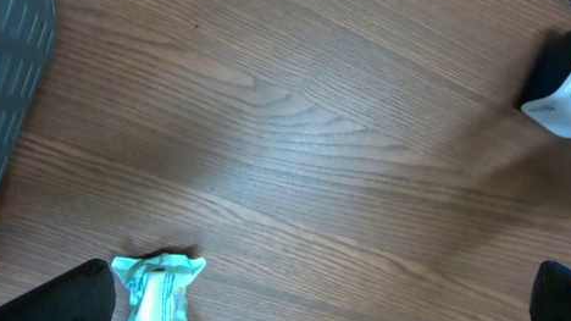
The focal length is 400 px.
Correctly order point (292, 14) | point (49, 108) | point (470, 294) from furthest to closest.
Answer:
1. point (470, 294)
2. point (292, 14)
3. point (49, 108)

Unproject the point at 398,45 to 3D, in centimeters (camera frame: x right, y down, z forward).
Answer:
(12.6, -12.8, 42.8)

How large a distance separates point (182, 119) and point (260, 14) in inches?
5.10

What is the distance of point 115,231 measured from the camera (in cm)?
38.3

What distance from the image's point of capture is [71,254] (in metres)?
0.377

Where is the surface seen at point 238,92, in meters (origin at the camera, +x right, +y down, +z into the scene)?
(-0.046, -0.068, 0.396)

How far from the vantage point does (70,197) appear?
0.372m

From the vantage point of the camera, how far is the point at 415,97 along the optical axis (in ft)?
1.437

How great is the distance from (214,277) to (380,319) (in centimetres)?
19.5

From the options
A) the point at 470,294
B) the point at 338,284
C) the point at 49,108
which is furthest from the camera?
the point at 470,294

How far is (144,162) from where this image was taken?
38.3 cm

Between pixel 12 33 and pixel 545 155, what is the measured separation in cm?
56.2

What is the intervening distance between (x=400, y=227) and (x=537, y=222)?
7.85 inches

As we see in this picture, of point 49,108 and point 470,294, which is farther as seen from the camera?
point 470,294

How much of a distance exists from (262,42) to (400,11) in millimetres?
160

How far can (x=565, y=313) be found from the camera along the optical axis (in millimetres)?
76

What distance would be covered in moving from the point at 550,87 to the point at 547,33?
99 mm

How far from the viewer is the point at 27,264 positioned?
370 millimetres

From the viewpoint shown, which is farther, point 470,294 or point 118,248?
point 470,294

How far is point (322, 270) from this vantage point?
43.1 cm

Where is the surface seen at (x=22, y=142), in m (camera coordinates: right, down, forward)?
(-0.227, -0.016, 0.360)

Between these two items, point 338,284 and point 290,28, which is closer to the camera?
point 290,28

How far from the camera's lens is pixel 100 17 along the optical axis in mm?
364
